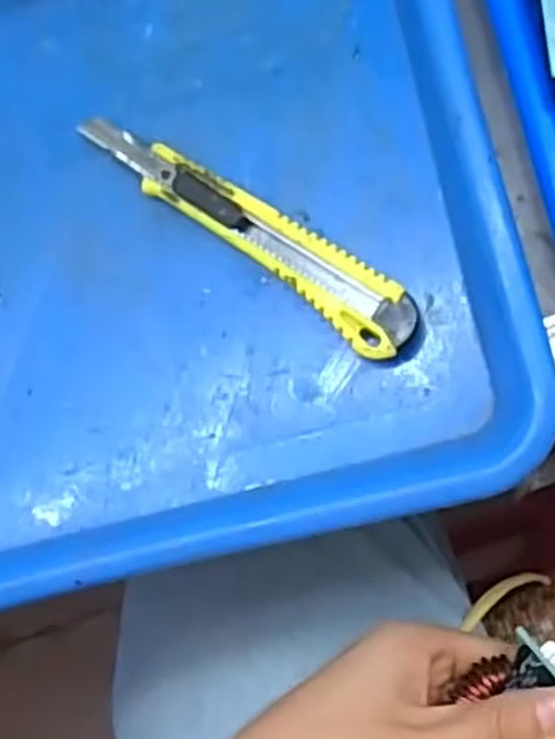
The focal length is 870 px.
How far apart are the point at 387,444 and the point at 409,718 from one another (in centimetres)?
8.8

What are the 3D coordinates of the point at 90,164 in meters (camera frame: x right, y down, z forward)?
(-0.066, -0.073, 0.336)

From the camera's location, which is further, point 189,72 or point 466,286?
point 189,72

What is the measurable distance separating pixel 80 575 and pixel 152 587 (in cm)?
16.6

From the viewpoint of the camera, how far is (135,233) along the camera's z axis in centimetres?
32.7

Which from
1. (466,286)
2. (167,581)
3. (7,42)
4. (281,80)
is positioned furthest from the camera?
(167,581)

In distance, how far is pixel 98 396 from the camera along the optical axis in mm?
320

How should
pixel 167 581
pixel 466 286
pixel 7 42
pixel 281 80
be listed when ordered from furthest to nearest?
pixel 167 581 → pixel 7 42 → pixel 281 80 → pixel 466 286

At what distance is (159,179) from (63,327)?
0.209 feet

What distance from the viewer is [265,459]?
0.975 feet

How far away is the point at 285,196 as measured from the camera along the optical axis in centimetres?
31.5

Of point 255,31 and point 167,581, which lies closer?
point 255,31

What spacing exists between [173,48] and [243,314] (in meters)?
0.103

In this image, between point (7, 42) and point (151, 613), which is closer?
point (7, 42)

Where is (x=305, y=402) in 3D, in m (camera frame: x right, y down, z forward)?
(0.011, 0.012, 0.298)

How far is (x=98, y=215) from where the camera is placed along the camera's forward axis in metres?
0.333

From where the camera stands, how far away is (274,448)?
0.974ft

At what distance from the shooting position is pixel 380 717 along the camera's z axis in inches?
9.97

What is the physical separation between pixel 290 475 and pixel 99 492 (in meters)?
0.069

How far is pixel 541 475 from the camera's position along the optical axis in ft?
3.182

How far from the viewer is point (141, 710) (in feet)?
1.449

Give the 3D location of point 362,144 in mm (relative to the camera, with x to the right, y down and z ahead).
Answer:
(31, -78, 311)

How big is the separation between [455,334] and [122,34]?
16.8cm
